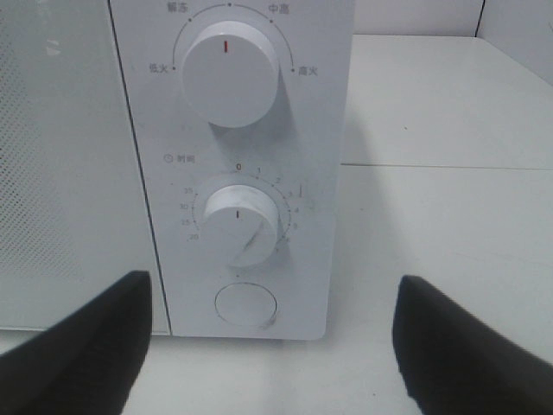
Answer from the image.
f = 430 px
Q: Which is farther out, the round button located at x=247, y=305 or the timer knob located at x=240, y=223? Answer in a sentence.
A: Between the timer knob located at x=240, y=223 and the round button located at x=247, y=305, the one that lies farther from the camera is the round button.
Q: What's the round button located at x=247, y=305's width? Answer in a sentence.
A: A gripper closing on the round button located at x=247, y=305 needs an opening of about 3.5 cm.
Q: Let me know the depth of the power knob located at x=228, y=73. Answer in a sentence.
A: From where the picture was taken, the power knob located at x=228, y=73 is about 16.0 cm away.
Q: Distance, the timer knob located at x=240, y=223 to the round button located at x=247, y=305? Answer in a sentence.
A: A string stretched from the timer knob located at x=240, y=223 to the round button located at x=247, y=305 would measure 7.1 cm.
